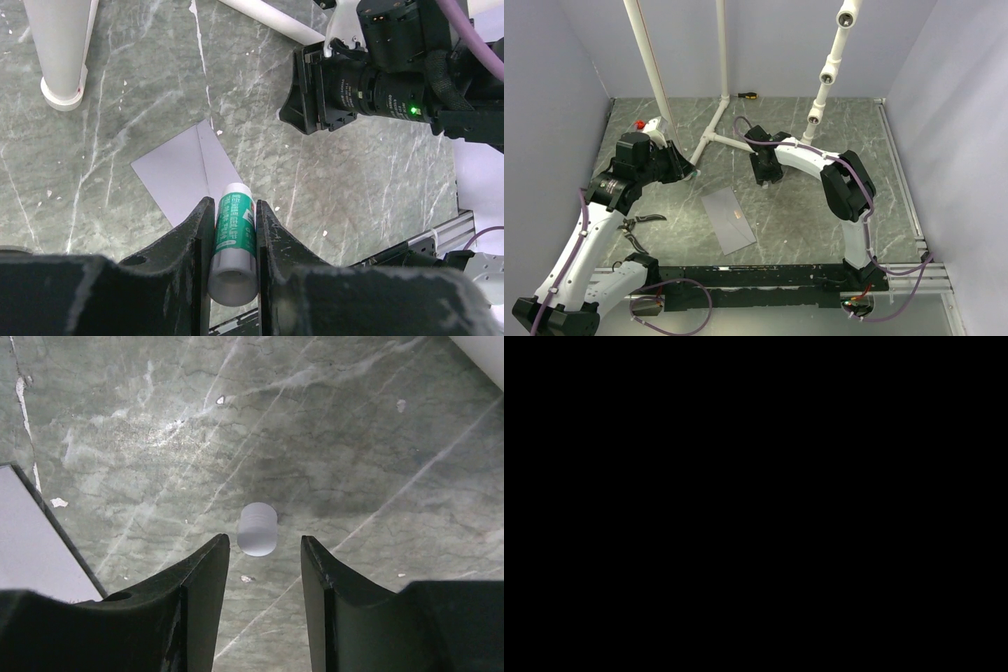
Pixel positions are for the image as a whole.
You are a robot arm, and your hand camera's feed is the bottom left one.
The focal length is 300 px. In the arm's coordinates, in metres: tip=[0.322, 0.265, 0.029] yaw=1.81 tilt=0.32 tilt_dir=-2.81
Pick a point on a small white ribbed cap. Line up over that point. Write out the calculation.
Small white ribbed cap: at (258, 530)
Where the gripper would land: (265, 540)
Error right in the image ~ -0.003 m
Error up in the image ~ 0.007 m
Image right, in the arm's axes = (cos(yaw), sin(yaw)) = (cos(1.81), sin(1.81)) = (-0.237, 0.972)
Image up, in the arm's axes = (-sin(yaw), cos(yaw)) = (-0.972, -0.237)
Move = error right * image right + error up * image up = -0.003 * (-0.237, 0.972) + 0.007 * (-0.972, -0.237) = (-0.006, -0.005) m
New position = tip + move = (0.322, 0.265) + (-0.006, -0.005) = (0.316, 0.260) m
Length of the move = sqrt((-0.006)**2 + (-0.005)**2) = 0.008 m
Lined up before moving (within 0.02 m)? 0.008 < 0.02, so yes
